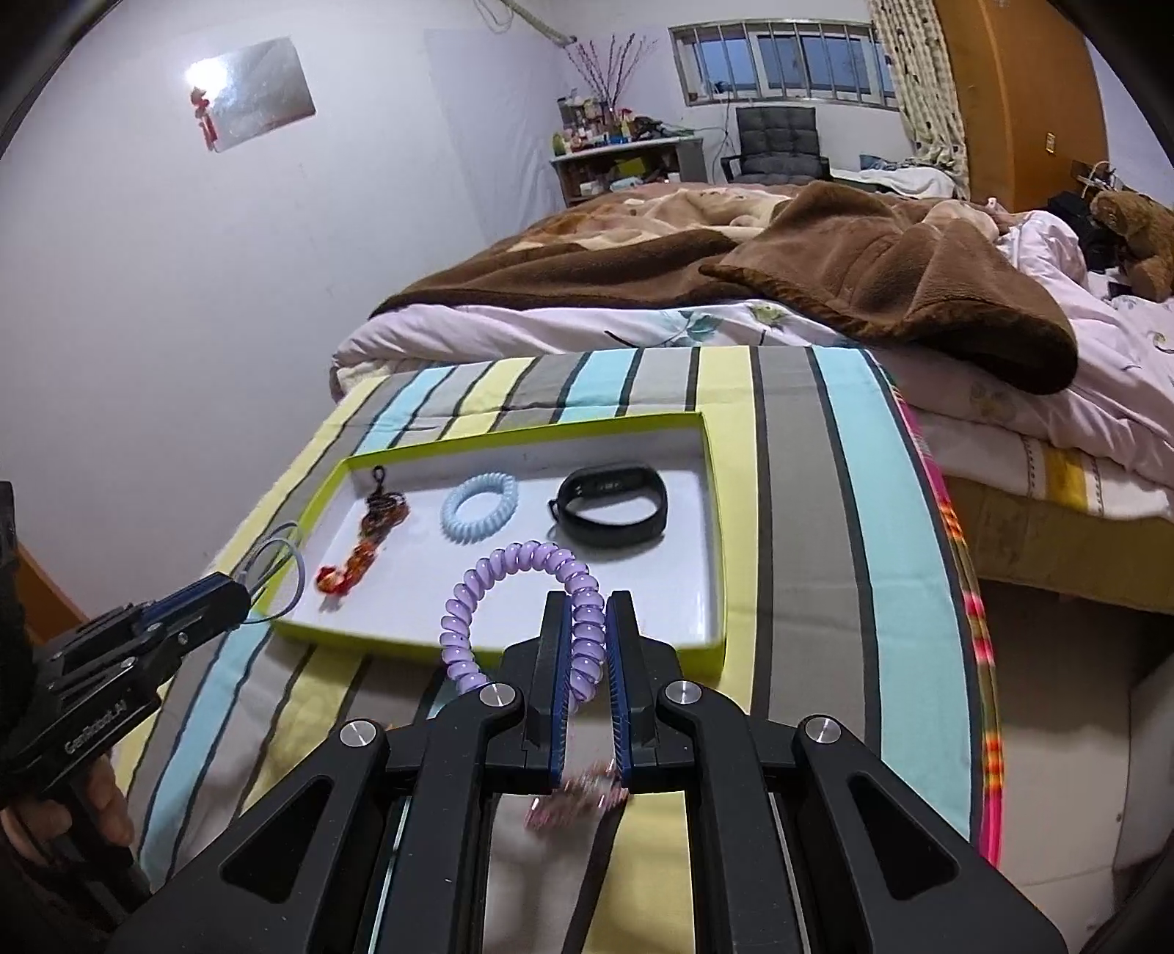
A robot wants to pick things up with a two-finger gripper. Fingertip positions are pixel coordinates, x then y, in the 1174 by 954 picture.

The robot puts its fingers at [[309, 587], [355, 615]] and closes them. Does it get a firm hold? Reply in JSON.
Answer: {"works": false, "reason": "off_balance"}

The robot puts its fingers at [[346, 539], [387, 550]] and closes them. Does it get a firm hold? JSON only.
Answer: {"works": true}

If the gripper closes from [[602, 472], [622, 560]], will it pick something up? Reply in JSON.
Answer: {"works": true}

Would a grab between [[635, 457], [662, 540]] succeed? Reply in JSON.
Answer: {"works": false, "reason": "blocked"}

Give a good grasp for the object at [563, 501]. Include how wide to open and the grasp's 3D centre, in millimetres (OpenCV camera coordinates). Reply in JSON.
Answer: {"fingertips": [[544, 537], [670, 476]], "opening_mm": 83, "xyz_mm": [15, 7, 261]}

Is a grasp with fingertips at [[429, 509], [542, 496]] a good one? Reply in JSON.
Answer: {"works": true}

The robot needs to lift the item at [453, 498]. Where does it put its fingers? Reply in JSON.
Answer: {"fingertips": [[431, 516], [536, 498]]}

